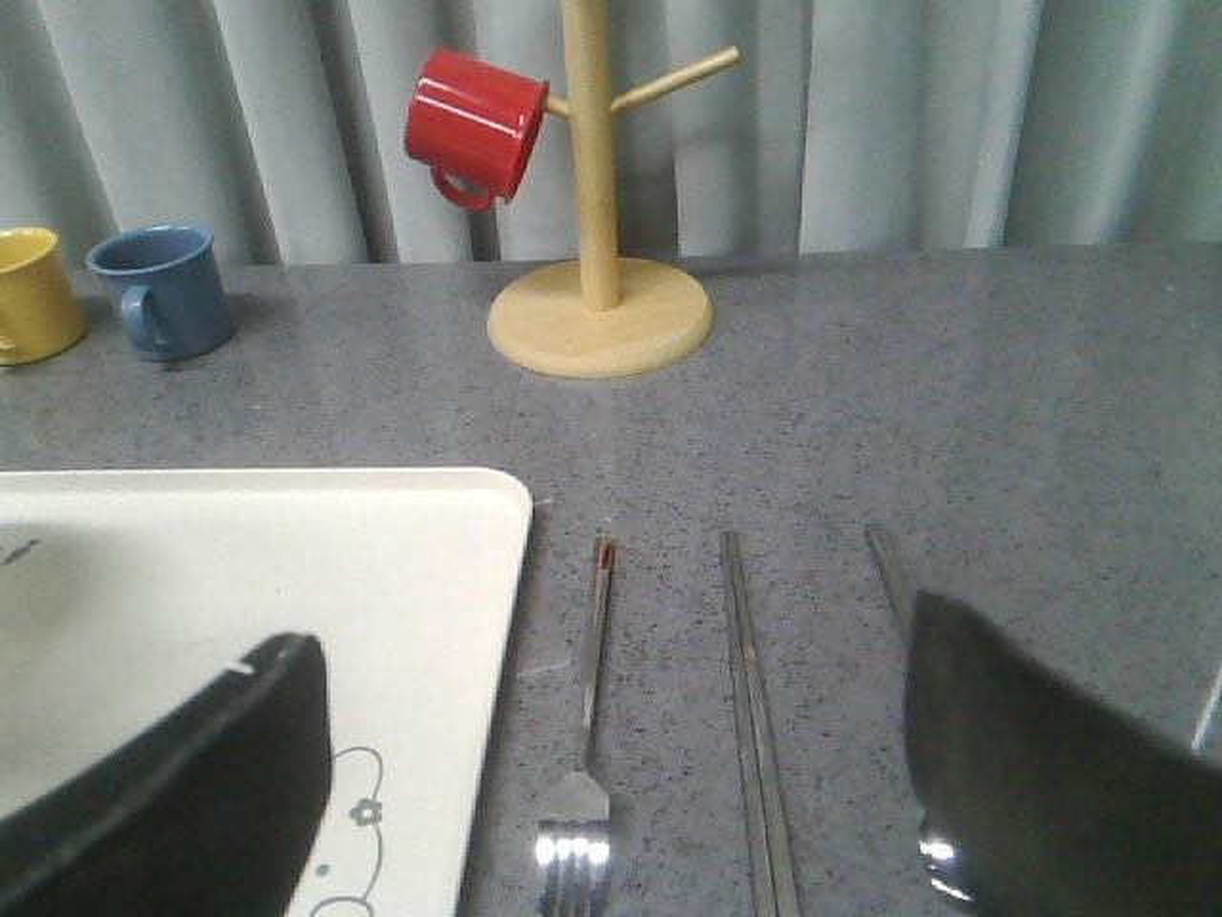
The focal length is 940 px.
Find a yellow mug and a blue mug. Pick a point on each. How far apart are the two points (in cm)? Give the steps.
Yellow mug: at (35, 293), depth ~ 60.6 cm
Blue mug: at (168, 291), depth ~ 58.6 cm
Offset across the image ~ 9.4 cm
Depth offset = 60.6 - 58.6 = 2.0 cm
Distance = sqrt(offset across the image**2 + depth offset**2) = sqrt(9.4**2 + 2.0**2) = 9.6 cm
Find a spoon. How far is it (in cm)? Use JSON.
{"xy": [888, 568], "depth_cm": 42.0}
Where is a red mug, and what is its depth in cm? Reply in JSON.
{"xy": [474, 125], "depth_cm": 51.9}
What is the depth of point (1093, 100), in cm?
64.5
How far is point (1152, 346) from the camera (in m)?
0.562
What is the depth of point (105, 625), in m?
0.419
